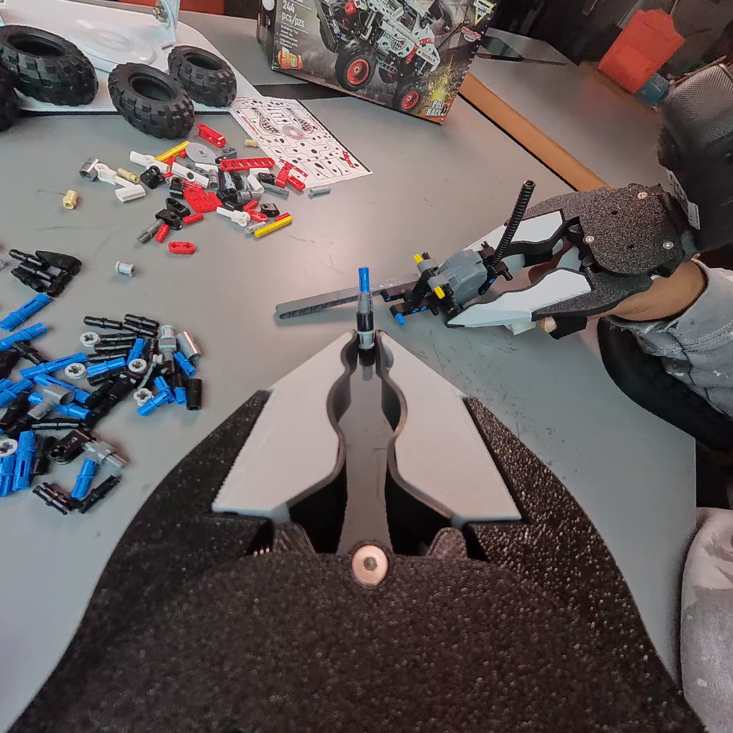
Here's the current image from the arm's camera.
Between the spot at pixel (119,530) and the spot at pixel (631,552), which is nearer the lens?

the spot at pixel (119,530)

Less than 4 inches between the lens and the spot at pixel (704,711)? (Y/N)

N

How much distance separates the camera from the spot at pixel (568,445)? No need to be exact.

about 10 inches

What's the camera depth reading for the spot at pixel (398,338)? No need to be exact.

about 10 inches

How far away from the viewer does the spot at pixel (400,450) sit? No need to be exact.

about 3 inches

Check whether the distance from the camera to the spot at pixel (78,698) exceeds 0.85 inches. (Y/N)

Y

